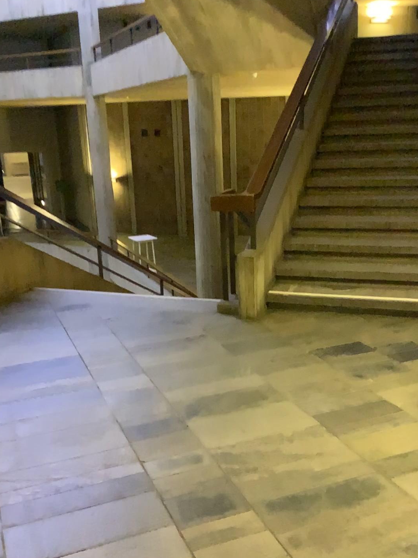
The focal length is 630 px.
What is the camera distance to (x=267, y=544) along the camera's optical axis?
7.08ft

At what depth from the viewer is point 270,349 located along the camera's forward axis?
4034mm

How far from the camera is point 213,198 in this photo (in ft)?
15.1

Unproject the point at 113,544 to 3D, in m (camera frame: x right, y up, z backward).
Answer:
(-0.34, -0.94, -2.19)

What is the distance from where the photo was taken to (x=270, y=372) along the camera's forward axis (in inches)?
144

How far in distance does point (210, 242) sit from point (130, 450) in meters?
2.31

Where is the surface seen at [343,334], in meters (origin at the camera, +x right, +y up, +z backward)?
(0.92, -0.38, -4.24)

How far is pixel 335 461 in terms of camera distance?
8.78 ft

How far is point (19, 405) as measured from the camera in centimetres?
332

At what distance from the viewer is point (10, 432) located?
3030mm

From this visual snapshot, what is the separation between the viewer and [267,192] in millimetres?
4935

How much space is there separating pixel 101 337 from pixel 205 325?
0.74 metres

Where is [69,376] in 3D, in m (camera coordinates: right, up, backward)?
(-0.83, -0.58, -3.70)

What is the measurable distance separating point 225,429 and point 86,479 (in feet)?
2.39

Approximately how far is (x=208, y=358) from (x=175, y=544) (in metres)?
1.79

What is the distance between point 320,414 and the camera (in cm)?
312

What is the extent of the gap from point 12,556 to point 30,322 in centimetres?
274
